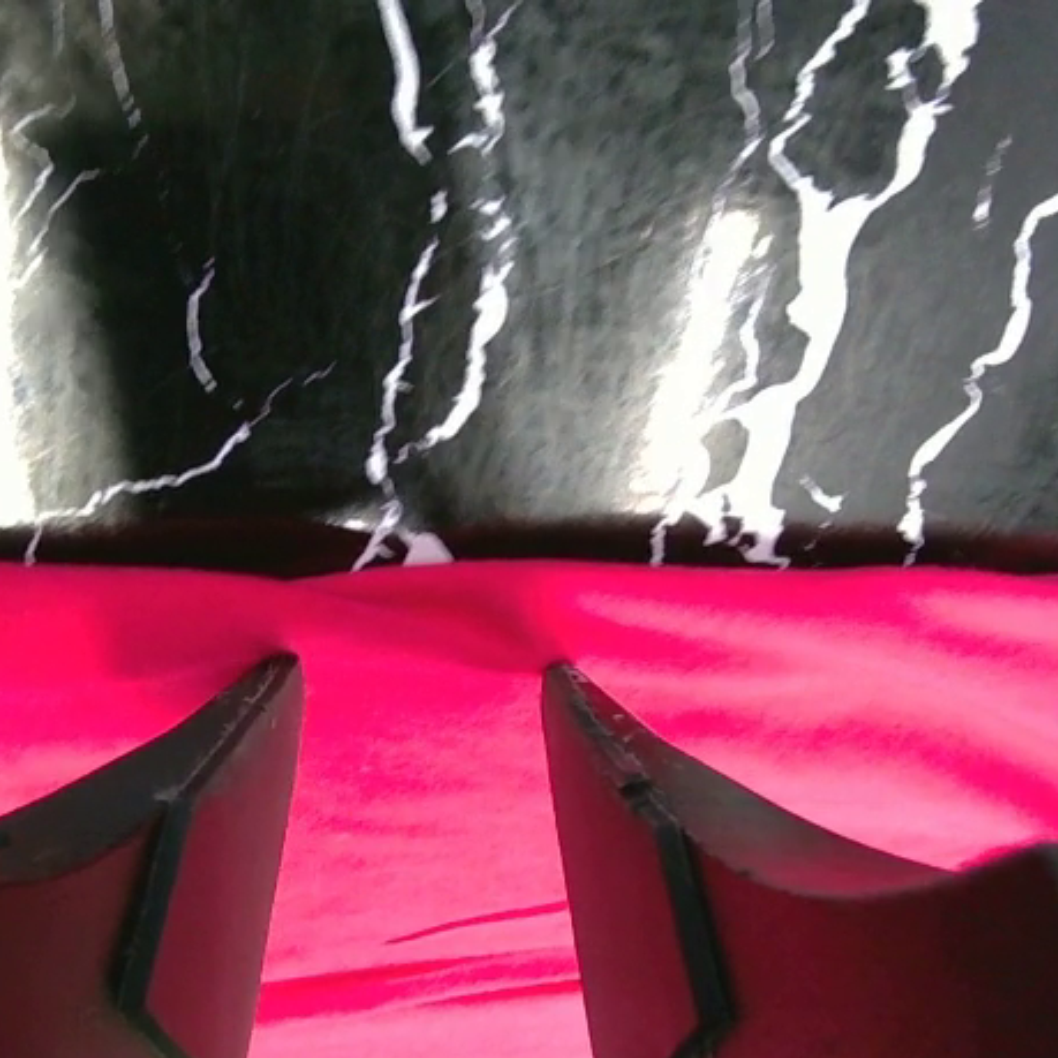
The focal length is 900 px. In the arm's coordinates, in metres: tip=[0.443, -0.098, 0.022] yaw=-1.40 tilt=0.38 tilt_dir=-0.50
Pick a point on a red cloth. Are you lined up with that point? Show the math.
Red cloth: at (946, 715)
Spot straight below the gripper: (414, 667)
Offset right in the image ≈ 0.114 m
Offset up in the image ≈ -0.030 m
Image right, in the arm's axes = (cos(yaw), sin(yaw)) = (cos(-1.40), sin(-1.40)) = (0.170, -0.985)
Image up, in the arm's axes = (-sin(yaw), cos(yaw)) = (0.985, 0.170)
Move = offset right * image right + offset up * image up = 0.114 * (0.170, -0.985) + (-0.030) * (0.985, 0.170) = (-0.010, -0.117) m
New position = tip + move = (0.443, -0.098) + (-0.010, -0.117) = (0.433, -0.215) m
Length of the move = sqrt((-0.010)^2 + (-0.117)^2) = 0.117 m
Lined up (within 0.02 m)? 0.117 >= 0.02, so no
